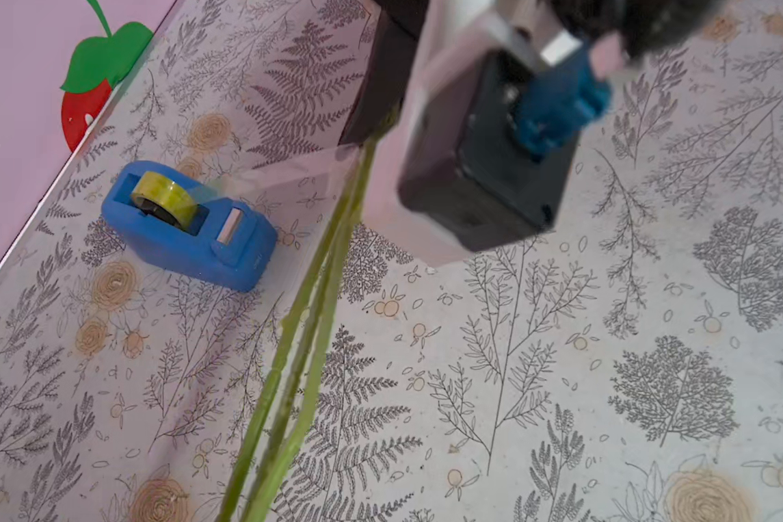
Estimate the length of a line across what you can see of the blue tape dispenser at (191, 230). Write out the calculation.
Physical size ≈ 12.5 cm
Edge pixels: (110, 191), (265, 266)
Size in the image = √((265 - 110)² + (266 - 191)²) = 172 px
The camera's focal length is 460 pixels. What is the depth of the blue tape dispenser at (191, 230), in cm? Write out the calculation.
Distance = focal length × physical size / size in the image = 460 × 12.5 / 172 = 33.4 cm
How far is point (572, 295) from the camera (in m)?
0.282
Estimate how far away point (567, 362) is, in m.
0.270
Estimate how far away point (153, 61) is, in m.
0.445
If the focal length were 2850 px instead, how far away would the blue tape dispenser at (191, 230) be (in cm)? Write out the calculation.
Distance = focal length × physical size / size in the image = 2850 × 12.5 / 172 = 207.1 cm
